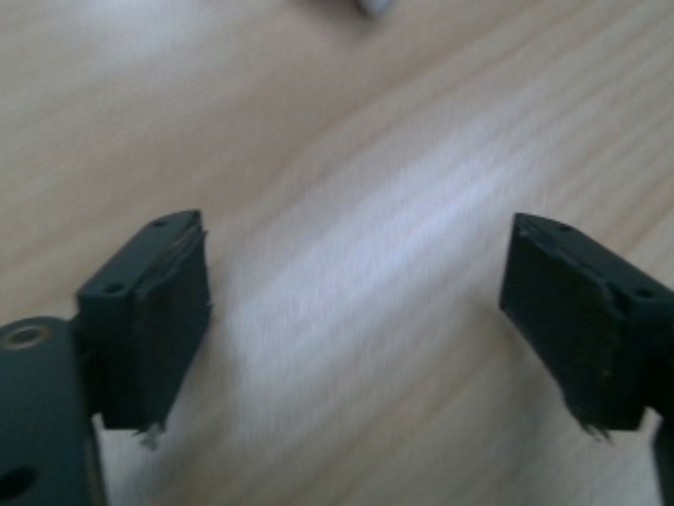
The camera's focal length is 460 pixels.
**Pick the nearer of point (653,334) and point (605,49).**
Point (653,334)

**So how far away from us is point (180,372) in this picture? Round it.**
0.08 meters

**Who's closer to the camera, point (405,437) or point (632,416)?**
Point (632,416)

